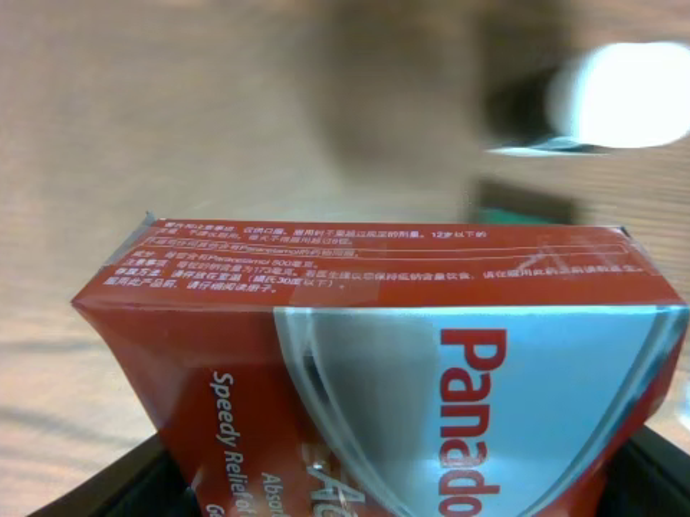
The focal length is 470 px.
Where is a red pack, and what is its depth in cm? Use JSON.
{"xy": [381, 368], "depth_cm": 6.1}
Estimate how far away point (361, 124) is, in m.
0.251
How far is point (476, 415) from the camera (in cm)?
6.4
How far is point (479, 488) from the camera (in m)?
0.071
